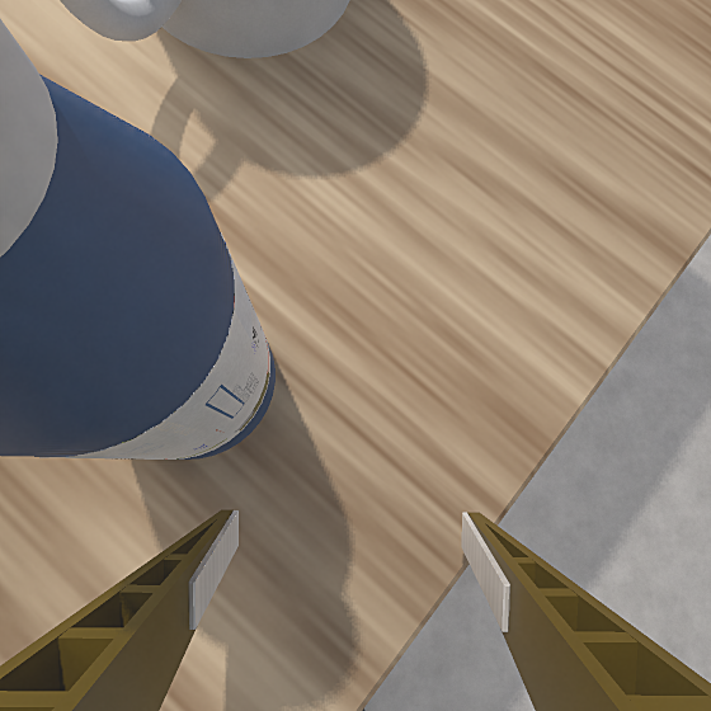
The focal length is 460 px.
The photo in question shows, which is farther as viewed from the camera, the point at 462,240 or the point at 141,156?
the point at 462,240

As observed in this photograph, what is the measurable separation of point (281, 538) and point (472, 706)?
3.074ft

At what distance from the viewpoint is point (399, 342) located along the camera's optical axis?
14.2 cm

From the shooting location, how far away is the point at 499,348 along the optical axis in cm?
14.4

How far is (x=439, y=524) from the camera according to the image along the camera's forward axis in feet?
0.428

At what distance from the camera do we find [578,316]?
0.487ft

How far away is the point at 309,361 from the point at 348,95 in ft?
0.315

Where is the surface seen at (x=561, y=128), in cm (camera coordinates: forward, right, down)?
(16.4, 7.4, -8.1)

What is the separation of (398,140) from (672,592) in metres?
1.093

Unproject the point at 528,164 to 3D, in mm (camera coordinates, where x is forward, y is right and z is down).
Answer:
(160, 60, -67)

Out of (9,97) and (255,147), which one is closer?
(9,97)

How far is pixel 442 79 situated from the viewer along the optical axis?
0.165 metres

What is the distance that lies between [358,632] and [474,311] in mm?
98

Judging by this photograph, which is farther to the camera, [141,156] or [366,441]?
[366,441]

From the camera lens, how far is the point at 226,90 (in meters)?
0.157

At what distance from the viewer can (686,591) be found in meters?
0.898

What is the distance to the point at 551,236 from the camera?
154 millimetres

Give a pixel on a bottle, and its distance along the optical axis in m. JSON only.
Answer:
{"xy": [113, 290], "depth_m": 0.046}
